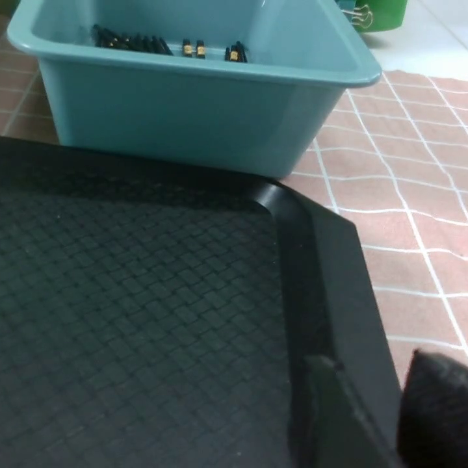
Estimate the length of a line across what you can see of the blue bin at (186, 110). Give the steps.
Actual size ≈ 18.5 cm
Edge pixels: (45, 89), (345, 89)
Apparent size = 345 − 45 = 300 px
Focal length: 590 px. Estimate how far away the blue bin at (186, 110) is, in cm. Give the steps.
Depth = focal length × actual size ÷ apparent size = 590 × 18.5 ÷ 300 = 36.4 cm
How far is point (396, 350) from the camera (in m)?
0.311
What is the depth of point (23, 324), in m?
0.287
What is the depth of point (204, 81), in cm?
35.3
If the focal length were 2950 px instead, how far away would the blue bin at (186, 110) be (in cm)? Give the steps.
Depth = focal length × actual size ÷ apparent size = 2950 × 18.5 ÷ 300 = 181.9 cm
